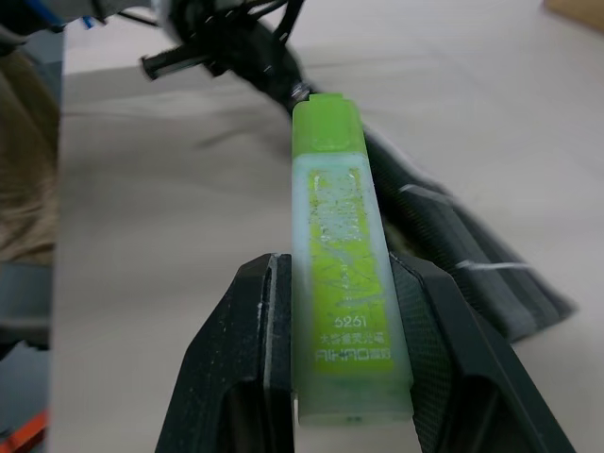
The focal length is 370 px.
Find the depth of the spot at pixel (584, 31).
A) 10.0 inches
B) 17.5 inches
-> B) 17.5 inches
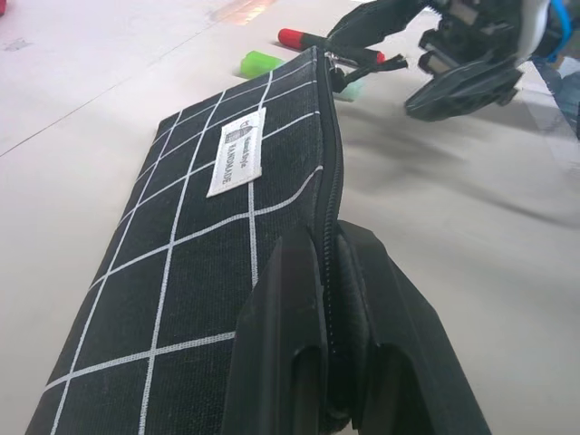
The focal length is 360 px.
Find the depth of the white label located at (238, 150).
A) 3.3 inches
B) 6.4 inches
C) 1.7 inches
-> B) 6.4 inches
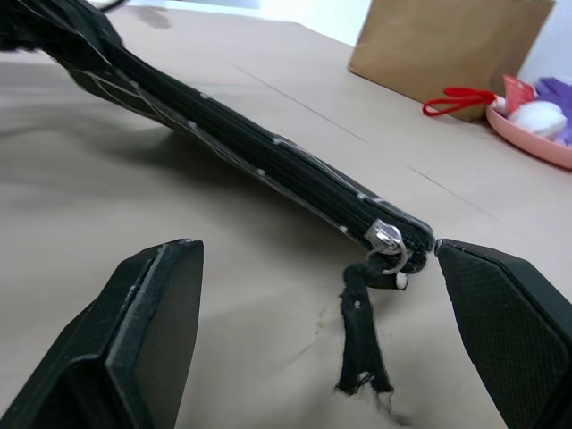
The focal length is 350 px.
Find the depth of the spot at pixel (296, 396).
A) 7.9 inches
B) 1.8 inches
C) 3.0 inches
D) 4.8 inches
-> D) 4.8 inches
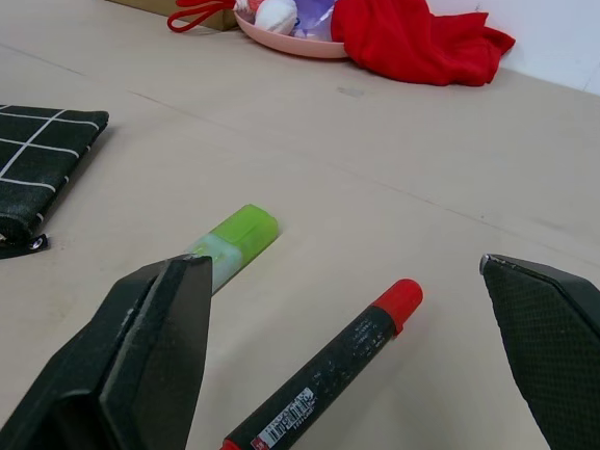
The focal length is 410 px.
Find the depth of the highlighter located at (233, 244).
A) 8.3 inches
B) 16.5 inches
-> A) 8.3 inches
